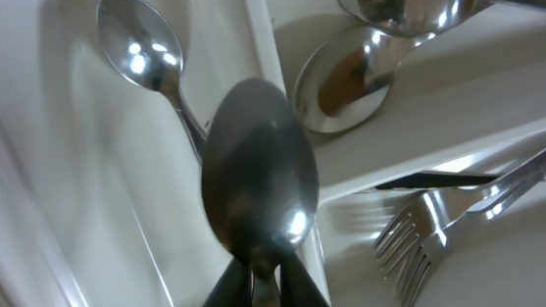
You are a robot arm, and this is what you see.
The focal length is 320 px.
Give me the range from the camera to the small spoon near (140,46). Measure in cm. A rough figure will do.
13 cm
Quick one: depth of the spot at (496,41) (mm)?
165 mm
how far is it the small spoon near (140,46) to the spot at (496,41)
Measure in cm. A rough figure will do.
17 cm
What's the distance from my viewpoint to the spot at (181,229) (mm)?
156 mm
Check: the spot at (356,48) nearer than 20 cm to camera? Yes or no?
yes
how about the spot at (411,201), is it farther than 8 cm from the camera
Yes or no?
yes
